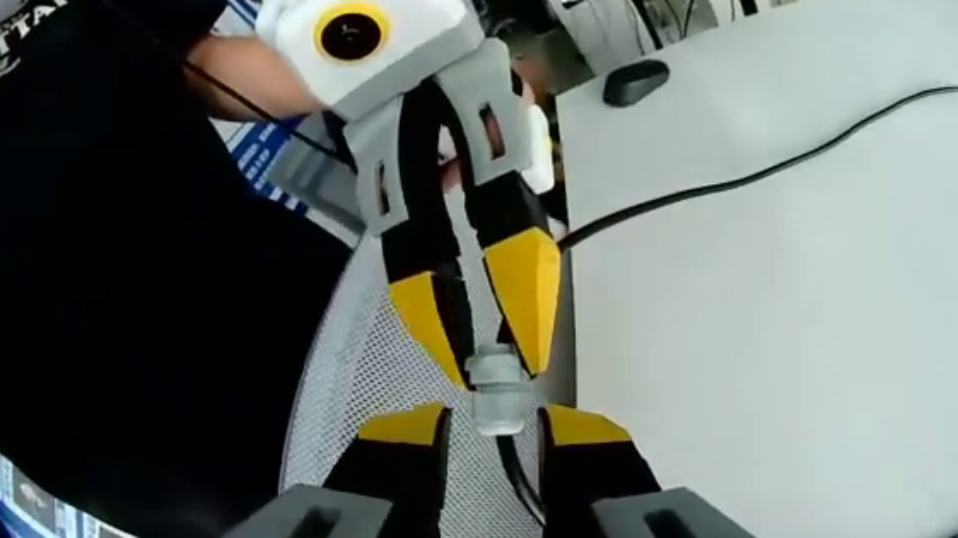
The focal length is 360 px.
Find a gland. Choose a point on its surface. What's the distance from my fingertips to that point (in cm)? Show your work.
Where the fingertips would meet: at (492, 398), depth ≈ 12.5 cm
Gland: at (501, 388), depth ≈ 11.3 cm
Forward = object depth - fingertip depth = 11.3 - 12.5 = -1.2 cm
Right of the fingertips ≈ 0.3 cm
Down from the fingertips ≈ -1.0 cm
Distance = sqrt(forward^2 + right^2 + down^2) = sqrt((-1.2)^2 + 0.3^2 + (-1.0)^2) = 1.6 cm
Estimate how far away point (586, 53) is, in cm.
166.5
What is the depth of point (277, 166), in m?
1.23
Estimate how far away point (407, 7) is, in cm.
10.7
